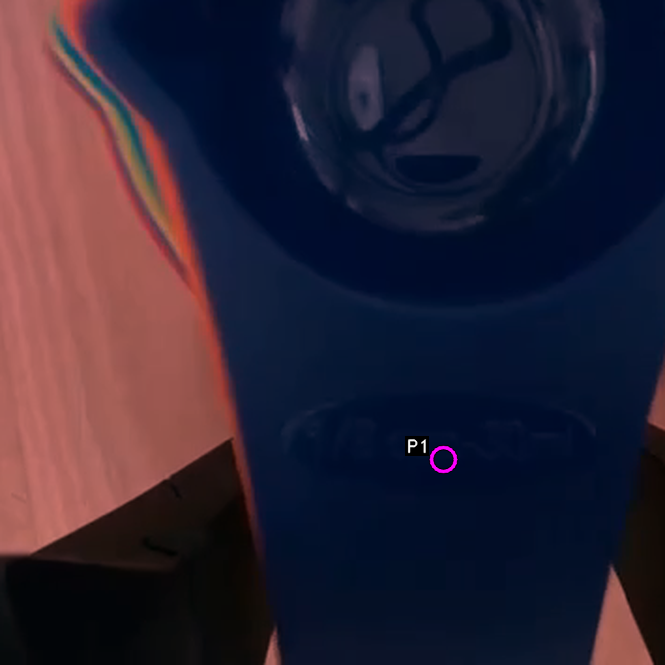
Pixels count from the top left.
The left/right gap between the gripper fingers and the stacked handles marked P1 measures 0.4 centimeters left.
